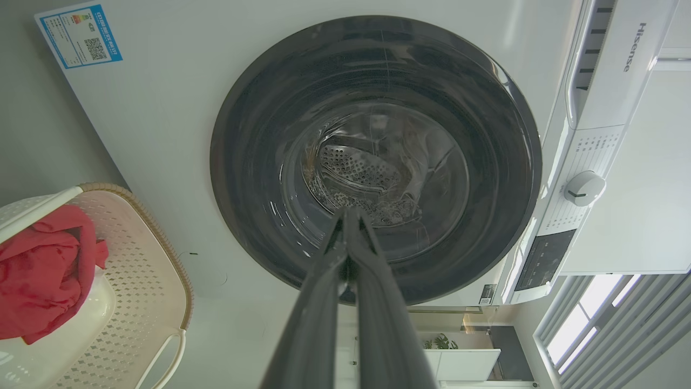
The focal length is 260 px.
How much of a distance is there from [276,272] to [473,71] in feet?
1.459

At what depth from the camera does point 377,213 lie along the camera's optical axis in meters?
0.496

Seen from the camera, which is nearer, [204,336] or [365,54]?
[365,54]

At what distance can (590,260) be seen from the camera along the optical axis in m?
0.501

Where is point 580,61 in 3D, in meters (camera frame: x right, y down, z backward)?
(0.281, -0.176, -0.303)

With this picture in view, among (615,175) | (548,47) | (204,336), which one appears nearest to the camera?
(548,47)

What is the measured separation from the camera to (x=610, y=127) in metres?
0.353

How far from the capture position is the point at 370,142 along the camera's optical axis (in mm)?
417

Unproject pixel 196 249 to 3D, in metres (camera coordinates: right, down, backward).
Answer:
(-0.301, 0.084, -0.525)

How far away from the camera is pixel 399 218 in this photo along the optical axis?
1.611ft

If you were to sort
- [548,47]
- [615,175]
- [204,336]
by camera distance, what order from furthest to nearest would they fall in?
1. [204,336]
2. [615,175]
3. [548,47]

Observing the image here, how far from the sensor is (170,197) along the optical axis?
463mm

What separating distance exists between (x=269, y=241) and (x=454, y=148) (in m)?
0.335

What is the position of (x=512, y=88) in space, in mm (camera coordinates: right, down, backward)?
(200, -144, -313)

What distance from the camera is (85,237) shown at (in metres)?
0.319

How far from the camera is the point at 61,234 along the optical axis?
0.299 m

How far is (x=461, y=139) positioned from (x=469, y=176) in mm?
58

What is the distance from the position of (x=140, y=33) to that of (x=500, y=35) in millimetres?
450

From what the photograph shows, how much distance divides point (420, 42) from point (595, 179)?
1.126 ft

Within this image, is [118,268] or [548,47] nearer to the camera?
[548,47]

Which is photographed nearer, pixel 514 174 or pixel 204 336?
pixel 514 174

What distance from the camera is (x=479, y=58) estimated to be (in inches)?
11.98

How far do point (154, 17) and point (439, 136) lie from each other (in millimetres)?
404
